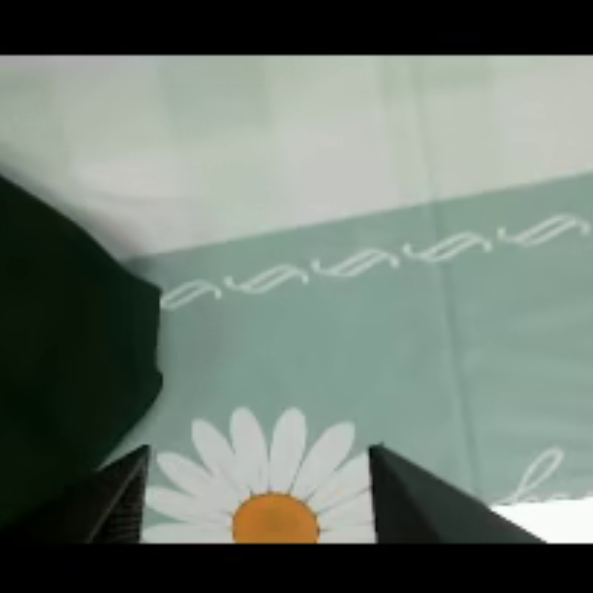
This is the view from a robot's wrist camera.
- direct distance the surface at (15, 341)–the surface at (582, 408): 24 cm.
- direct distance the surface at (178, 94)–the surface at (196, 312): 9 cm.
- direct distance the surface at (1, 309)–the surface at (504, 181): 21 cm.
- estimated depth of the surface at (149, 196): 27 cm.
